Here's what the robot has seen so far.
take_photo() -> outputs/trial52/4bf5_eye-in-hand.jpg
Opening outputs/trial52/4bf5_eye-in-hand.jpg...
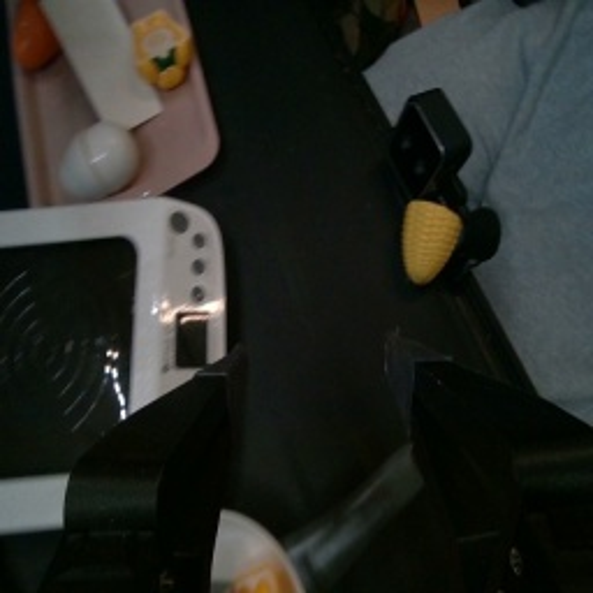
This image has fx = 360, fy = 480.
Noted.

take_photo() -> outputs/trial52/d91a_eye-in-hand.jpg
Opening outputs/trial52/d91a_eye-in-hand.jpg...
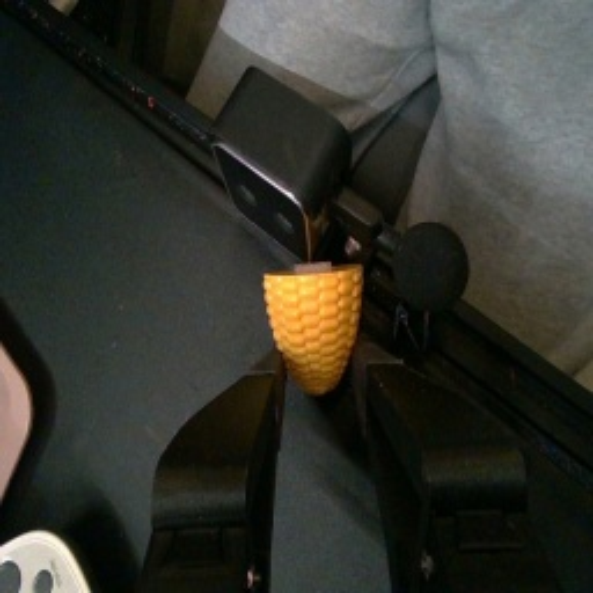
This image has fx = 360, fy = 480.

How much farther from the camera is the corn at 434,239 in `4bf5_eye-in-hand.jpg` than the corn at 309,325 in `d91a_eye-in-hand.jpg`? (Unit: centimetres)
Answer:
12.0 centimetres
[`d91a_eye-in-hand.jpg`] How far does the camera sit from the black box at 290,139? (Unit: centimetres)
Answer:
12.1 centimetres
